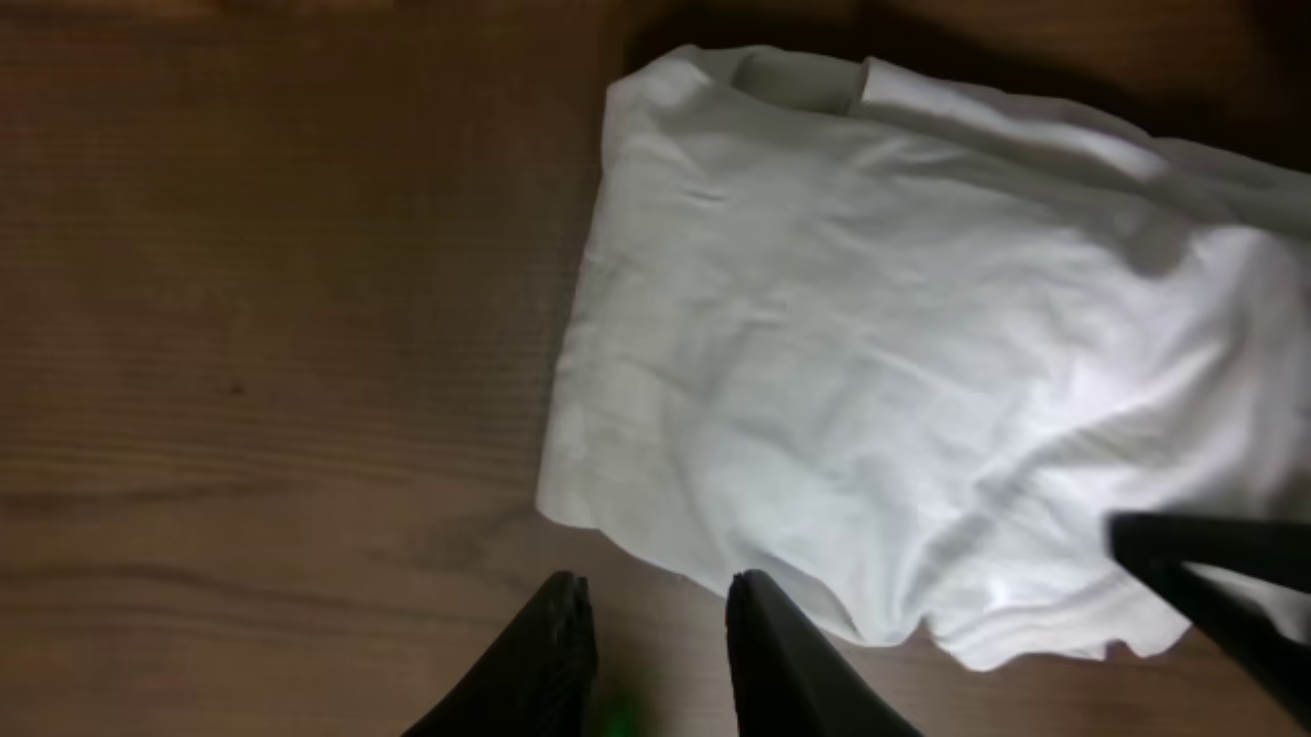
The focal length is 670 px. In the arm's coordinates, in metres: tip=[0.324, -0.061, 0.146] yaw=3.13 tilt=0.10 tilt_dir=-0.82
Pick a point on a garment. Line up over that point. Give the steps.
Garment: pixel (935, 338)
Where the gripper would land: (684, 343)
Offset right in the picture ≈ 0.069 m
Offset up in the picture ≈ 0.008 m
Picture right, in the arm's axes = (cos(yaw), sin(yaw)) = (cos(3.13), sin(3.13)) = (-1.000, 0.012)
Picture up, in the arm's axes = (-sin(yaw), cos(yaw)) = (-0.012, -1.000)
Move = offset right × picture right + offset up × picture up = 0.069 × (-1.000, 0.012) + 0.008 × (-0.012, -1.000) = (-0.069, -0.007) m
Target = tip + move = (0.324, -0.061) + (-0.069, -0.007) = (0.255, -0.068) m
Length of the move = √((-0.069)² + (-0.007)²) = 0.069 m
Lined up before moving (within 0.02 m)? 0.069 ≥ 0.02, so no
